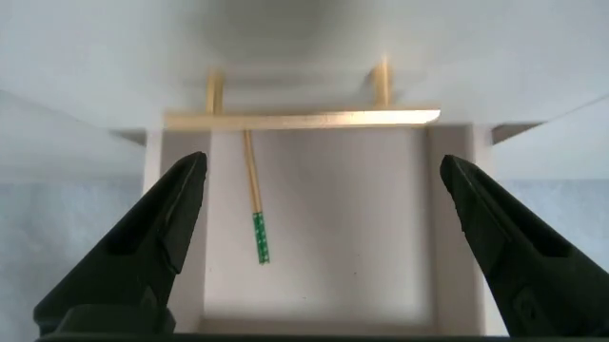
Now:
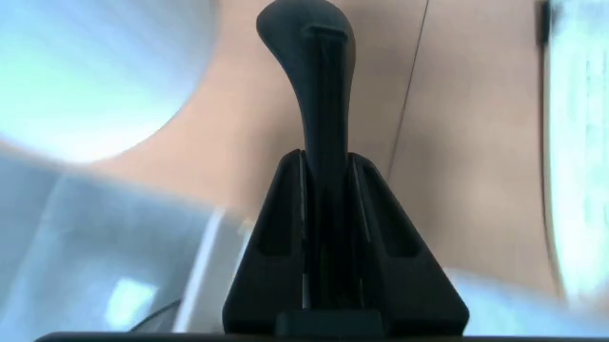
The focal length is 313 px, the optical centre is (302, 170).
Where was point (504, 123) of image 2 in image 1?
out of view
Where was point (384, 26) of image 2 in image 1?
out of view
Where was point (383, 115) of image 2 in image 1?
out of view
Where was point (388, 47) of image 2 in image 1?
out of view
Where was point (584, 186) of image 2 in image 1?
out of view
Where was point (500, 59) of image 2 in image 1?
out of view
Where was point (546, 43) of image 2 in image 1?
out of view
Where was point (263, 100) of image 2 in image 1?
out of view
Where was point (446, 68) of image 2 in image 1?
out of view
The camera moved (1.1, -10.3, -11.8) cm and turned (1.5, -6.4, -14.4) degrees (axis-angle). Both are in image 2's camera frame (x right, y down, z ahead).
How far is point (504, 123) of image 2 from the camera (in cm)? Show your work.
Match in image 1: out of view, so can't triangulate
Depth by eye: about 18.5 cm
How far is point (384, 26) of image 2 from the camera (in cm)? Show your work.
Match in image 1: out of view, so can't triangulate
Depth by eye: about 21.8 cm
